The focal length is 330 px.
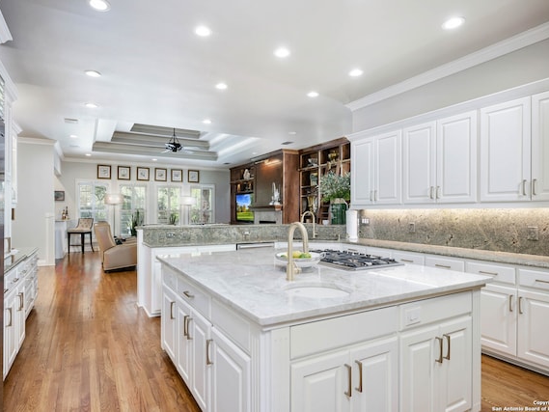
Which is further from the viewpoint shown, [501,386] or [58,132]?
[58,132]

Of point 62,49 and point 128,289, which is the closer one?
point 62,49

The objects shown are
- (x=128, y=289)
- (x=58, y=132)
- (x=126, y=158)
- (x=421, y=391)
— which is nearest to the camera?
(x=421, y=391)

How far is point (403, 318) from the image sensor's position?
1.60m

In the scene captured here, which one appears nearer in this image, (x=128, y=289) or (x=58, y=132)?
(x=128, y=289)

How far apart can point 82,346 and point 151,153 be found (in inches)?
265

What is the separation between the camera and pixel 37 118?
16.8 feet

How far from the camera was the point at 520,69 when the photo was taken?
2.96 m

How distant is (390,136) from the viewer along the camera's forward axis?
3.99m

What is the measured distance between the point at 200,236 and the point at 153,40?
2371 millimetres

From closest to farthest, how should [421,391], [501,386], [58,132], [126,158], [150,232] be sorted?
[421,391], [501,386], [150,232], [58,132], [126,158]

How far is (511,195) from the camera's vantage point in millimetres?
2893

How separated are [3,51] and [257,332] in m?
3.44

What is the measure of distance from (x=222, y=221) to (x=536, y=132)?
34.1 ft

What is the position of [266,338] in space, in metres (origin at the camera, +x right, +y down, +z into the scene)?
(-0.03, 0.50, 1.25)

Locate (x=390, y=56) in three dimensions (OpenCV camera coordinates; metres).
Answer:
(1.10, -1.43, 3.18)

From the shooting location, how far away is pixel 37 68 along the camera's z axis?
3.28 m

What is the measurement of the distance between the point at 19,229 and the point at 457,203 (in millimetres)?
7873

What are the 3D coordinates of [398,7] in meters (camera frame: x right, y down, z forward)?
(0.88, -1.43, 2.39)

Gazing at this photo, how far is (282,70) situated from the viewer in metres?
3.44

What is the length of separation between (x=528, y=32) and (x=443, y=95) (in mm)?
859

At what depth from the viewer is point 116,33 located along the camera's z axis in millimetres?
2663

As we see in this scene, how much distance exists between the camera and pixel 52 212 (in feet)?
23.0
